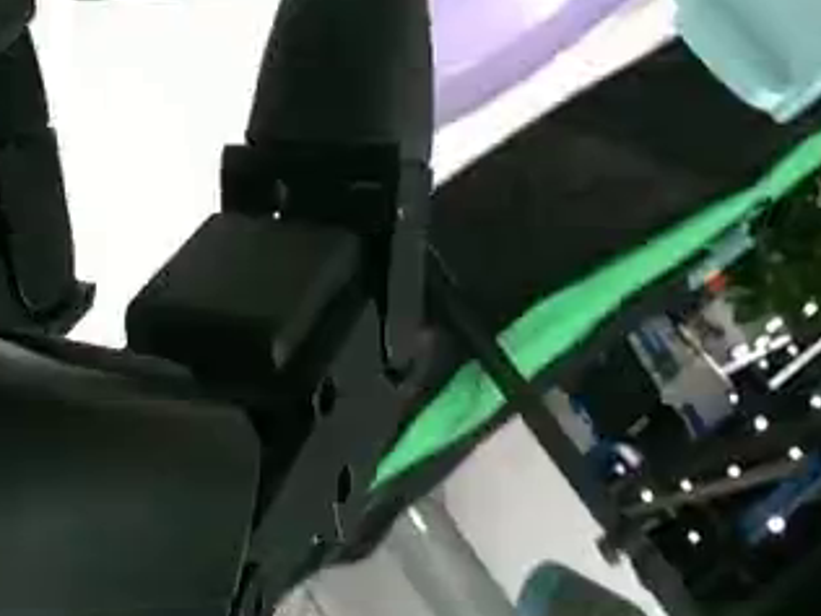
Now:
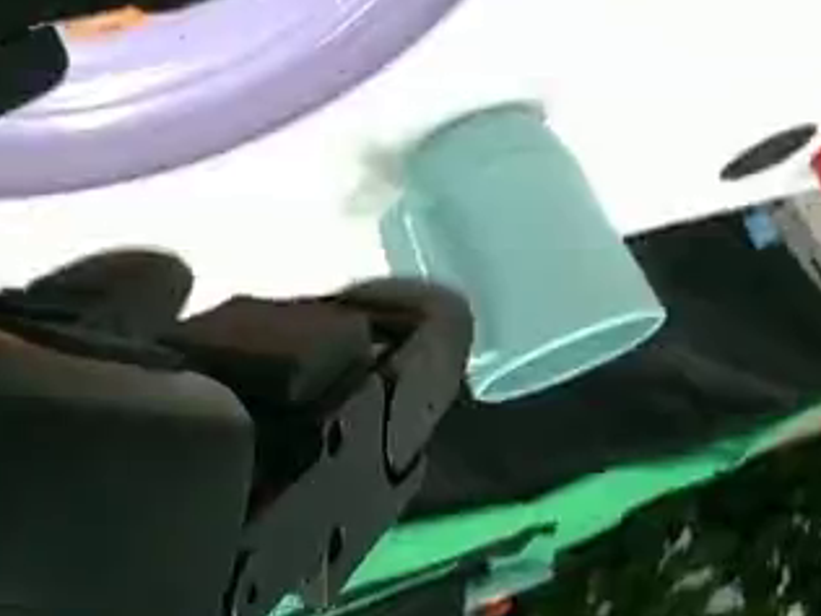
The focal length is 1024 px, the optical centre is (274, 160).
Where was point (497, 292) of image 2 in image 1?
[785, 41]
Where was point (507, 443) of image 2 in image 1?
[718, 142]
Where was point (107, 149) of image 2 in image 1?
[529, 46]
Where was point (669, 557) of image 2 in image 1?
out of view
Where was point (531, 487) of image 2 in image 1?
[750, 173]
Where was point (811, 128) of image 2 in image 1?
out of view
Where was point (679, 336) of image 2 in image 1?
out of view
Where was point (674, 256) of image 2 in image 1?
out of view
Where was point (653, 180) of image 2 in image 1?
out of view
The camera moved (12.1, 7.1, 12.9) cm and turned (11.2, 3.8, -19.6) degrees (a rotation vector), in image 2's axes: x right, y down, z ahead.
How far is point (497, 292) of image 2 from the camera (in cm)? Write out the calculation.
In image 1: (785, 41)
Lens distortion: small
Without the rotation = (785, 41) rotated by (-11.2, -3.8, 19.6) degrees = (686, 403)
Parallax in x = 686 - 497 = 189 px
Pixels from centre = 686 - 274 = 412 px
Depth = (focal length · move right - pixels from centre · move ahead) / parallax = (1024 · 12.1 - 412 · 12.9) / 189 = (12390.4 - 5314.8) / 189 = 7075.6 / 189 = 37.4 cm
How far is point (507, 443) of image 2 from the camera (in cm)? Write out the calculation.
In image 1: (718, 142)
Lens distortion: small
Without the rotation = (718, 142) rotated by (-11.2, -3.8, 19.6) degrees = (599, 479)
Parallax in x = 599 - 507 = 92 px
Pixels from centre = 599 - 274 = 325 px
Depth = (focal length · move right - pixels from centre · move ahead) / parallax = (1024 · 12.1 - 325 · 12.9) / 92 = (12390.4 - 4192.5) / 92 = 8197.9 / 92 = 89.1 cm
